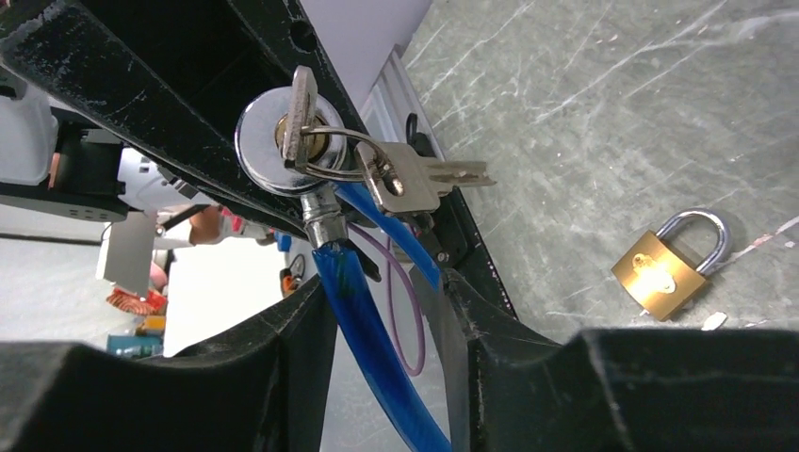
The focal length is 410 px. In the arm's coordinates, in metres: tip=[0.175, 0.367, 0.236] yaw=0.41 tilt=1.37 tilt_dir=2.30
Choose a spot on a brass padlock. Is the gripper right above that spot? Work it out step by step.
Brass padlock: pixel (661, 282)
Going straight down, the gripper lands at: (679, 310)
Offset right in the image ≈ -0.005 m
Offset up in the image ≈ 0.019 m
Image right, in the arm's axes = (cos(yaw), sin(yaw)) = (cos(0.41), sin(0.41)) = (0.917, 0.399)
Image up, in the arm's axes = (-sin(yaw), cos(yaw)) = (-0.399, 0.917)
Move = offset right × image right + offset up × image up = -0.005 × (0.917, 0.399) + 0.019 × (-0.399, 0.917) = (-0.012, 0.015) m
Goal = tip + move = (0.175, 0.367) + (-0.012, 0.015) = (0.163, 0.382) m
Length of the move = √((-0.012)² + 0.015²) = 0.019 m
Lined up (within 0.02 m)? 0.019 < 0.02, so yes
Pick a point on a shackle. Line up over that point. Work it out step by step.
Shackle: pixel (683, 217)
Going straight down, the gripper lands at: (679, 310)
Offset right in the image ≈ 0.013 m
Offset up in the image ≈ 0.059 m
Image right, in the arm's axes = (cos(yaw), sin(yaw)) = (cos(0.41), sin(0.41)) = (0.917, 0.399)
Image up, in the arm's axes = (-sin(yaw), cos(yaw)) = (-0.399, 0.917)
Move = offset right × image right + offset up × image up = 0.013 × (0.917, 0.399) + 0.059 × (-0.399, 0.917) = (-0.012, 0.059) m
Goal = tip + move = (0.175, 0.367) + (-0.012, 0.059) = (0.163, 0.426) m
Length of the move = √((-0.012)² + 0.059²) = 0.060 m
Lined up before the move (within 0.02 m)? 0.060 ≥ 0.02, so no
